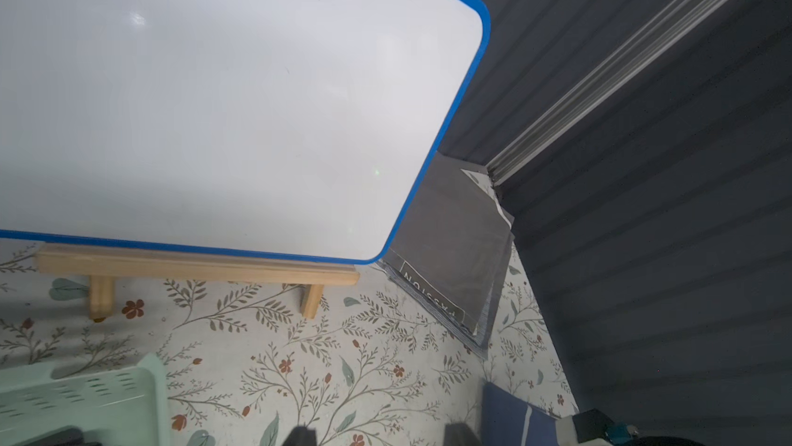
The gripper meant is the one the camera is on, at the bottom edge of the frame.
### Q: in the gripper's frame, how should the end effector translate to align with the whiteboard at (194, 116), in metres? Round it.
0.11 to the left; 0.08 up

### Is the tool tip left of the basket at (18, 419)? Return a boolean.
False

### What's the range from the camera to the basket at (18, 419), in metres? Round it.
0.22

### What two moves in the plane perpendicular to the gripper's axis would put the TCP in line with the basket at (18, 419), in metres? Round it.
0.25 to the left; 0.11 down

